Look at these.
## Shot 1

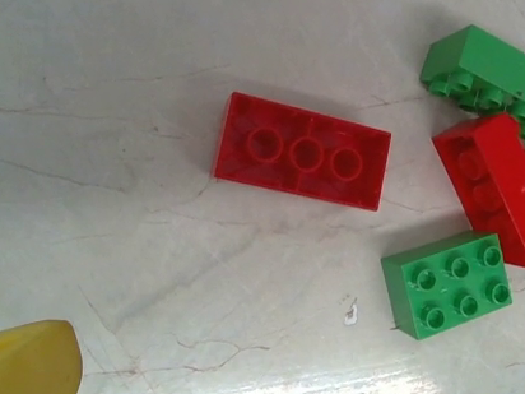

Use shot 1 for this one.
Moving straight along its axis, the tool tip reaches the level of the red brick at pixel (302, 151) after 10 cm.
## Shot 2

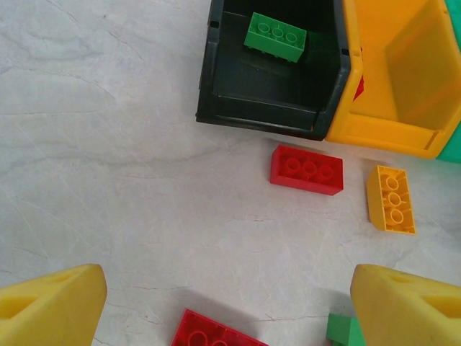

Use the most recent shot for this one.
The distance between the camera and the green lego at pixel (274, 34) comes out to 31 cm.
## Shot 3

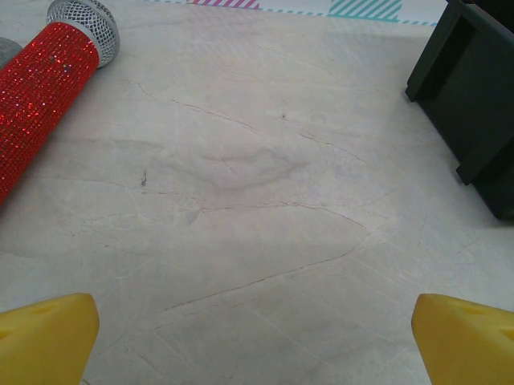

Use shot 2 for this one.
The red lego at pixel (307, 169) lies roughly 19 cm from the fingertips.
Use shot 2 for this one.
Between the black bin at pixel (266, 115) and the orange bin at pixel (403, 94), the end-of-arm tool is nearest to the black bin.
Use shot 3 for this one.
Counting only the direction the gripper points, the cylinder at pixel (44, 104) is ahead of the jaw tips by 12 cm.
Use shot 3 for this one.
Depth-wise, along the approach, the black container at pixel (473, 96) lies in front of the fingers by 14 cm.
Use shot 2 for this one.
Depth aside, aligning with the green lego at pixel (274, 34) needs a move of 5 cm to the right and 7 cm up.
